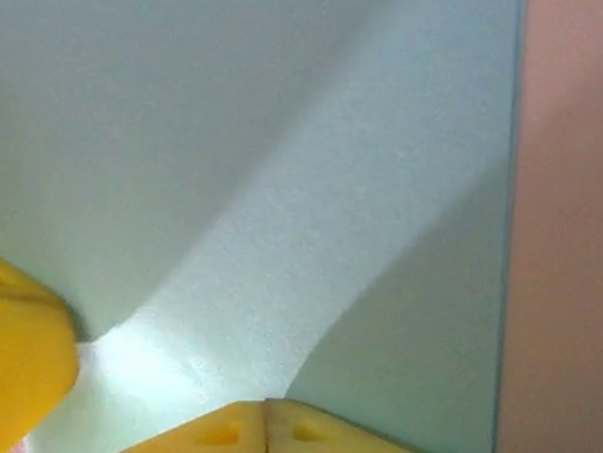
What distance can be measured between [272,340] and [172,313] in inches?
0.79

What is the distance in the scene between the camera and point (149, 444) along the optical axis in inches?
3.03

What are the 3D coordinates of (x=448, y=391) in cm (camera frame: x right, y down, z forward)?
(1.7, 1.9, 7.6)

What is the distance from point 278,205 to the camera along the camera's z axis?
8.2 centimetres

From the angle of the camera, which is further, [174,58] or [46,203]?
[46,203]

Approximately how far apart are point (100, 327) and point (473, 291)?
7.2cm

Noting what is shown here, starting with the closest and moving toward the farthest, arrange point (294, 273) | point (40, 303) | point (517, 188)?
point (517, 188)
point (294, 273)
point (40, 303)

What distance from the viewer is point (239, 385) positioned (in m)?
0.097

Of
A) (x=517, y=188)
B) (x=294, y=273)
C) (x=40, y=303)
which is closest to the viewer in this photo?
(x=517, y=188)

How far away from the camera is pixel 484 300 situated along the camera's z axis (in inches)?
2.74

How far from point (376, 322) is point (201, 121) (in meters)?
0.035

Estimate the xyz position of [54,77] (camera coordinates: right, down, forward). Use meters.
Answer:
(-0.040, -0.024, 0.101)

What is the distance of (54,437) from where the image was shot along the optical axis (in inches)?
5.59

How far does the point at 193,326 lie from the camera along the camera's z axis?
0.099m

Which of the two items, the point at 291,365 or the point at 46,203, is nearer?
the point at 291,365

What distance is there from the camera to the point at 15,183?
118mm

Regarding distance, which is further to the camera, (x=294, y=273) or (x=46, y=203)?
(x=46, y=203)

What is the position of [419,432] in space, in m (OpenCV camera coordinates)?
(0.014, 0.025, 0.080)

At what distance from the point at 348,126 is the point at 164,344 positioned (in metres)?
0.053

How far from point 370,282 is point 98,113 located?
0.050m

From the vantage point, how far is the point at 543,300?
0.216 feet

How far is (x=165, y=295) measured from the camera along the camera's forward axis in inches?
3.98

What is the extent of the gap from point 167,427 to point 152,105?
2.24 inches
